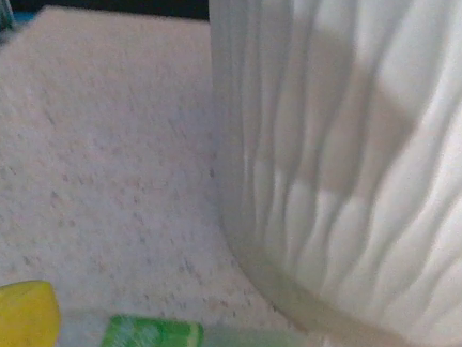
Taking max over x of the image's centre point and the bin seen at (395, 110), which would be picked, the object or the centre?
The object.

If something struck the bin seen at (395, 110) on its left as seen in the photo, would the bin seen at (395, 110) move toward the edge or the middle of the frame?
The edge.

